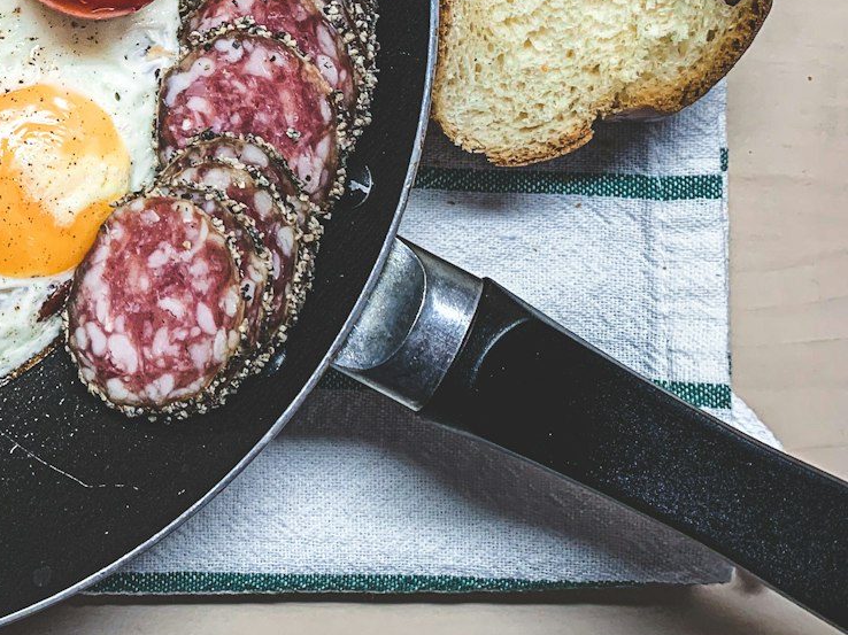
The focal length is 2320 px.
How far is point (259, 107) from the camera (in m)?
0.496
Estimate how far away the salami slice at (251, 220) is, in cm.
49.1
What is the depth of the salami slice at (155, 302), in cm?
49.0
